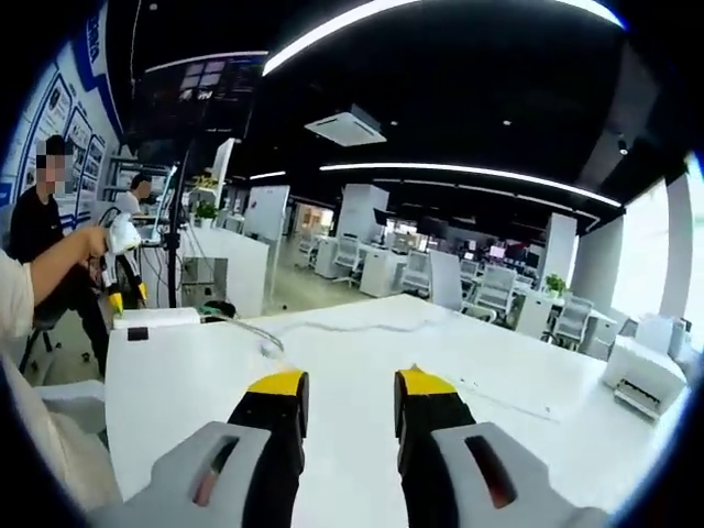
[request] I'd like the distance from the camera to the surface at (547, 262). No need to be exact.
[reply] Estimated at 147 inches.
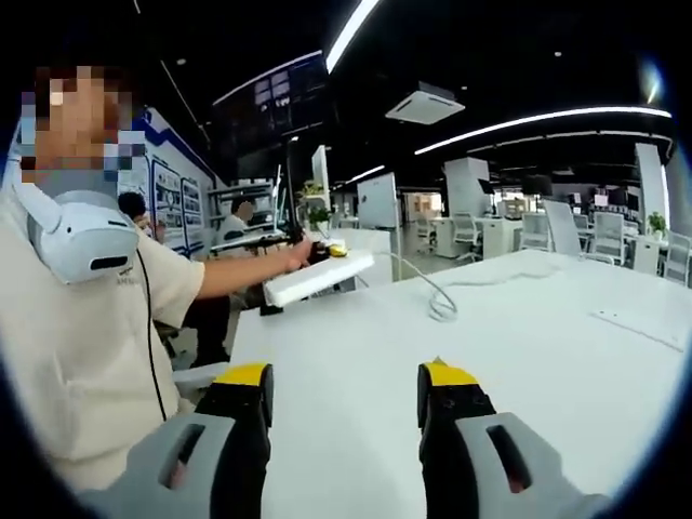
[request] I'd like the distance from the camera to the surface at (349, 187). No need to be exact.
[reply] Estimated at 226 inches.
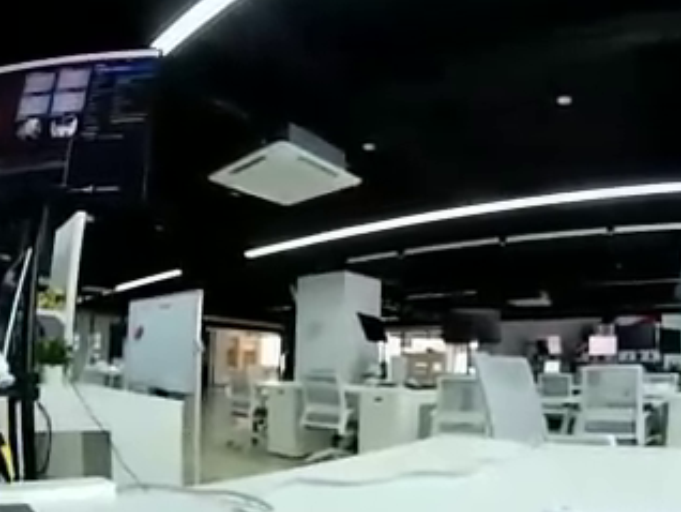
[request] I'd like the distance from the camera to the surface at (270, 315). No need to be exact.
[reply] Estimated at 197 inches.
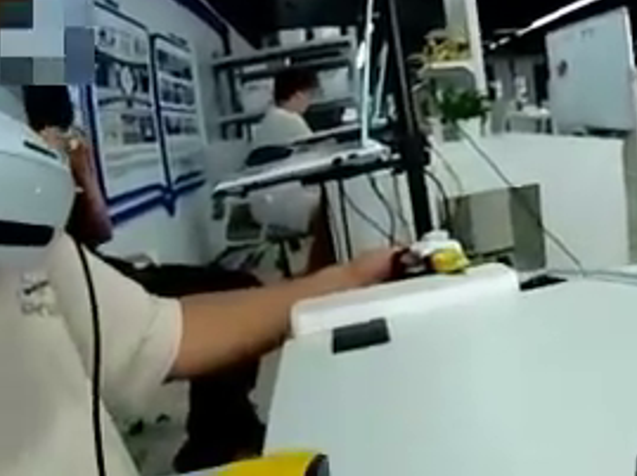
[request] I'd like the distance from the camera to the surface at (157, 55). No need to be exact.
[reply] Estimated at 131 inches.
